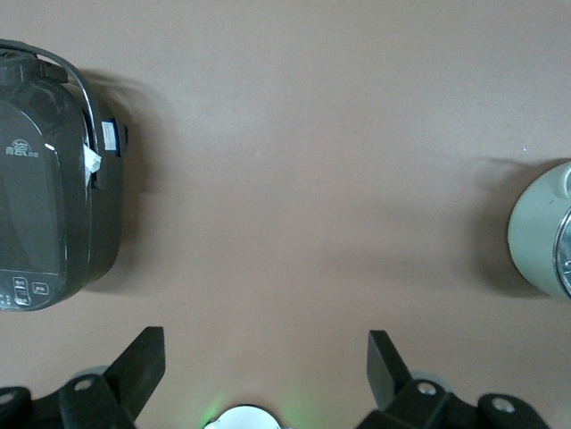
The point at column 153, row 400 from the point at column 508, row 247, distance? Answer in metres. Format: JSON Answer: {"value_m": 0.786}
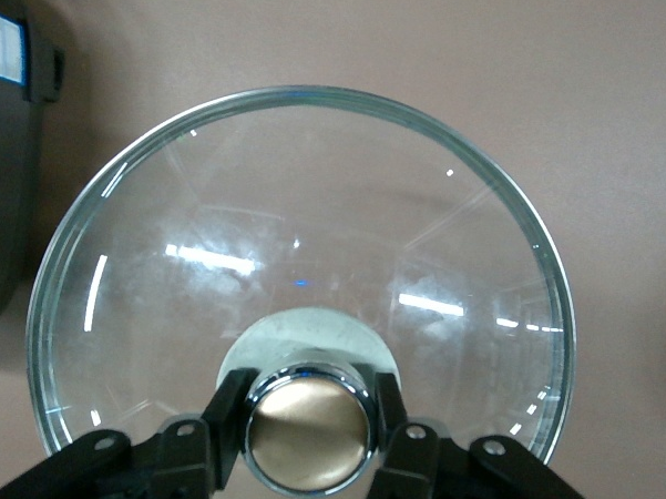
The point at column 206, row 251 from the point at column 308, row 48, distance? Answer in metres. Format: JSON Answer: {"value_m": 0.275}
